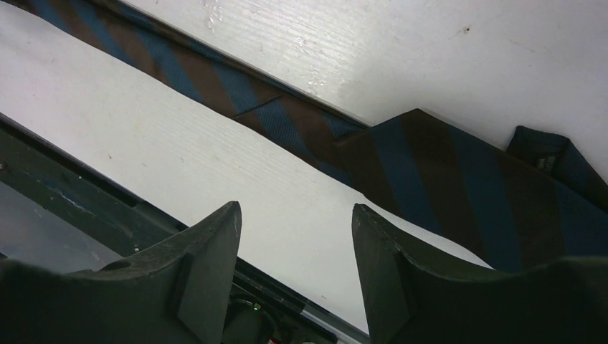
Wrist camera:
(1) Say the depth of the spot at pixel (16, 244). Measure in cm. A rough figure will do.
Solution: 65 cm
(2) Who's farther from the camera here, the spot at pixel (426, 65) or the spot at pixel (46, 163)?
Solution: The spot at pixel (46, 163)
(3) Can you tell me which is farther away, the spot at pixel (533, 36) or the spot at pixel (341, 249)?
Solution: The spot at pixel (341, 249)
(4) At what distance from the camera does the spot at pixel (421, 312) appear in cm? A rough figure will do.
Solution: 7 cm
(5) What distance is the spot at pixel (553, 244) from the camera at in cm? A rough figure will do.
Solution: 18 cm
